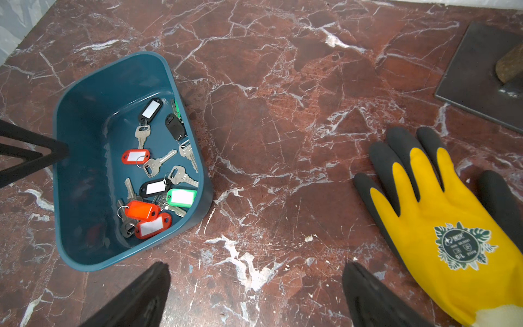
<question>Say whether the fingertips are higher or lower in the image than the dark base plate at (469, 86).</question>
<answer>lower</answer>
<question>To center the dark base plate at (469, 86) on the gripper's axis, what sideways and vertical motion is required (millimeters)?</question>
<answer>right: 286 mm / up: 66 mm</answer>
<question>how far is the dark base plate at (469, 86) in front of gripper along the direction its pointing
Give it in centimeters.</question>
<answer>20.4 cm</answer>
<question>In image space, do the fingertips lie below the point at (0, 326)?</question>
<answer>nope</answer>
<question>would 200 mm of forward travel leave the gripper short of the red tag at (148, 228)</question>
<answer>nope</answer>
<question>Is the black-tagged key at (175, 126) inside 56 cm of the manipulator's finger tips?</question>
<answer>yep</answer>
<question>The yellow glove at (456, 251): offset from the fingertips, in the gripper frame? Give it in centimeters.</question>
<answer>right: 19.0 cm / down: 5.8 cm / forward: 6.0 cm</answer>
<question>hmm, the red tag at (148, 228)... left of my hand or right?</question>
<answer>left</answer>
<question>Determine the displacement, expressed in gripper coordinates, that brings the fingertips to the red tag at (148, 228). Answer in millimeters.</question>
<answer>left: 142 mm / down: 90 mm / forward: 117 mm</answer>
